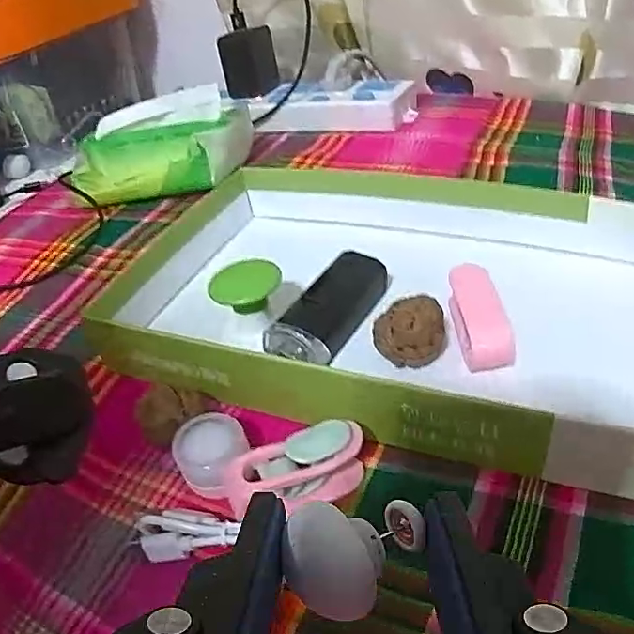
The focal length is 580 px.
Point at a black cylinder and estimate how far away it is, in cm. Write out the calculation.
Pixel: (330, 309)
Opposite edges: (303, 290), (354, 334)
Span in pixels = √((354 − 303)² + (334 − 290)²) = 67 px
Physical span ≈ 2.9 cm
Distance from the camera = focal length × physical span ÷ span in pixels = 580 × 2.9 ÷ 67 = 25.1 cm
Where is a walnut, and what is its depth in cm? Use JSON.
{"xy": [165, 409], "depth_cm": 21.2}
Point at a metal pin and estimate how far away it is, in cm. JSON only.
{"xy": [406, 526], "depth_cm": 12.4}
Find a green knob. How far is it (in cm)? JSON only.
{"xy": [245, 283], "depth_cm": 24.9}
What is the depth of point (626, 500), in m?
0.180
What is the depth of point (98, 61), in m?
0.551
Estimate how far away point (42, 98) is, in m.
0.505
